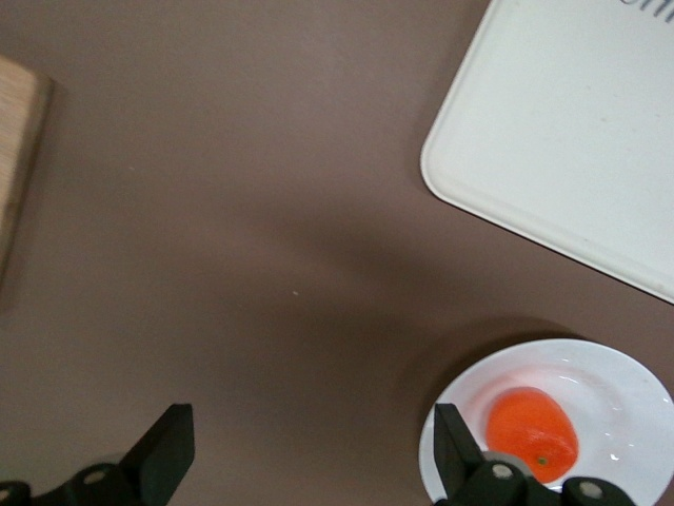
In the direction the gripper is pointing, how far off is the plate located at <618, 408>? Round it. 18cm
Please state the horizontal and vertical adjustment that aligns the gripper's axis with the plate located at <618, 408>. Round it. 25cm right, 8cm down
